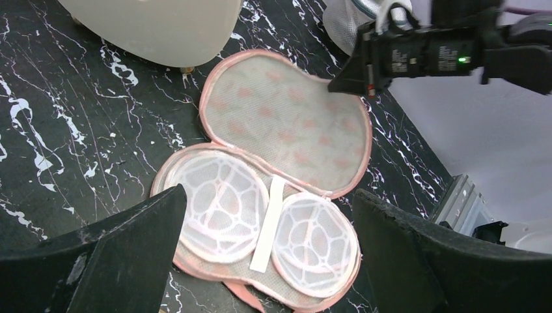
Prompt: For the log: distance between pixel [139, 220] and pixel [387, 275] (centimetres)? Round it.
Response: 9 centimetres

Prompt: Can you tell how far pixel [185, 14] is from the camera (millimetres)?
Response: 319 millimetres

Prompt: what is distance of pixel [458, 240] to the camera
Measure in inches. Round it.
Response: 3 inches

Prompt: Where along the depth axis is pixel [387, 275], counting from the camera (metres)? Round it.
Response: 0.10 metres

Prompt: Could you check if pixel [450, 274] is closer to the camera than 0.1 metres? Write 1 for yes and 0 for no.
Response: 1

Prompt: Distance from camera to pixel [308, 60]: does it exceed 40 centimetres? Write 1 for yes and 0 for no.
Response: 1

